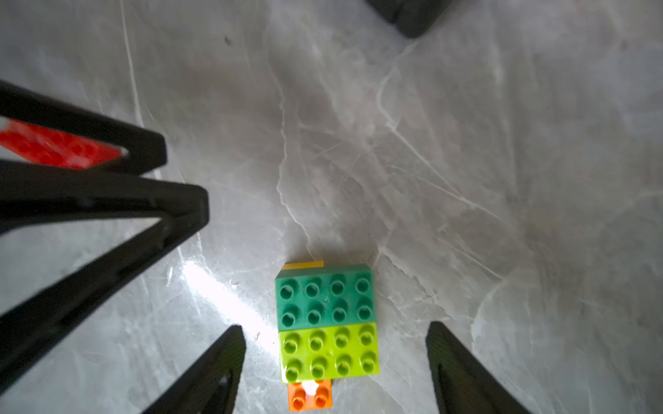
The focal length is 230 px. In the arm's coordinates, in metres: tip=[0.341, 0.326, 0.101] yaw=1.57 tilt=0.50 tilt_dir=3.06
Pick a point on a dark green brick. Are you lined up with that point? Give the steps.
Dark green brick: at (325, 299)
Spot straight below the gripper: (327, 293)
Gap right in the picture ≈ -0.001 m
Gap up in the picture ≈ -0.004 m
Picture right, in the arm's axes = (cos(yaw), sin(yaw)) = (cos(1.57), sin(1.57)) = (0.001, 1.000)
Picture up, in the arm's axes = (-sin(yaw), cos(yaw)) = (-1.000, 0.001)
Move = gap right · picture right + gap up · picture up = -0.001 · (0.001, 1.000) + (-0.004) · (-1.000, 0.001) = (0.004, -0.001) m
Target = tip + move = (0.341, 0.326) + (0.004, -0.001) = (0.345, 0.325) m
Length of the move = √(0.004² + (-0.001)²) = 0.004 m
Lined up (within 0.02 m)? 0.004 < 0.02, so yes
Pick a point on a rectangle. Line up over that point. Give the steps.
Rectangle: at (328, 323)
Spot straight below the gripper: (327, 293)
Gap right in the picture ≈ 0.001 m
Gap up in the picture ≈ -0.018 m
Picture right, in the arm's axes = (cos(yaw), sin(yaw)) = (cos(1.57), sin(1.57)) = (0.001, 1.000)
Picture up, in the arm's axes = (-sin(yaw), cos(yaw)) = (-1.000, 0.001)
Move = gap right · picture right + gap up · picture up = 0.001 · (0.001, 1.000) + (-0.018) · (-1.000, 0.001) = (0.018, 0.001) m
Target = tip + move = (0.341, 0.326) + (0.018, 0.001) = (0.359, 0.327) m
Length of the move = √(0.018² + 0.001²) = 0.018 m
Already lined up (within 0.02 m)? 0.018 < 0.02, so yes
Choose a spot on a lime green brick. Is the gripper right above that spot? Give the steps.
Lime green brick: at (328, 353)
Spot straight below the gripper: (327, 293)
Gap right in the picture ≈ 0.002 m
Gap up in the picture ≈ -0.036 m
Picture right, in the arm's axes = (cos(yaw), sin(yaw)) = (cos(1.57), sin(1.57)) = (0.001, 1.000)
Picture up, in the arm's axes = (-sin(yaw), cos(yaw)) = (-1.000, 0.001)
Move = gap right · picture right + gap up · picture up = 0.002 · (0.001, 1.000) + (-0.036) · (-1.000, 0.001) = (0.036, 0.002) m
Target = tip + move = (0.341, 0.326) + (0.036, 0.002) = (0.377, 0.328) m
Length of the move = √(0.036² + 0.002²) = 0.036 m
Lined up (within 0.02 m)? 0.036 ≥ 0.02, so no
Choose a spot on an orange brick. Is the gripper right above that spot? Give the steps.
Orange brick: at (310, 396)
Spot straight below the gripper: (327, 293)
Gap right in the picture ≈ -0.011 m
Gap up in the picture ≈ -0.072 m
Picture right, in the arm's axes = (cos(yaw), sin(yaw)) = (cos(1.57), sin(1.57)) = (0.001, 1.000)
Picture up, in the arm's axes = (-sin(yaw), cos(yaw)) = (-1.000, 0.001)
Move = gap right · picture right + gap up · picture up = -0.011 · (0.001, 1.000) + (-0.072) · (-1.000, 0.001) = (0.072, -0.011) m
Target = tip + move = (0.341, 0.326) + (0.072, -0.011) = (0.413, 0.315) m
Length of the move = √(0.072² + (-0.011)²) = 0.073 m
Lined up (within 0.02 m)? 0.073 ≥ 0.02, so no
